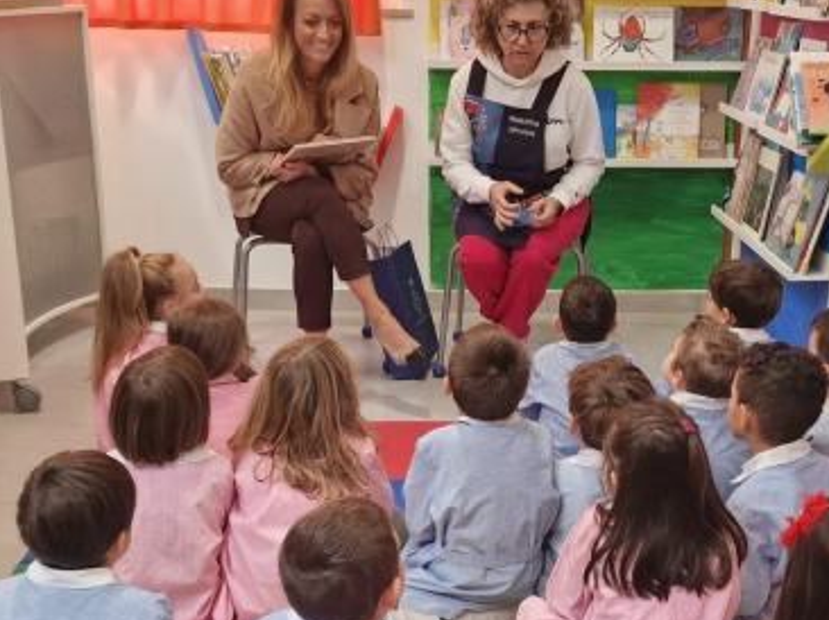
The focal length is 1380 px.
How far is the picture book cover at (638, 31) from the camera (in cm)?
537.9
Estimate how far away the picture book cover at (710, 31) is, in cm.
542.6
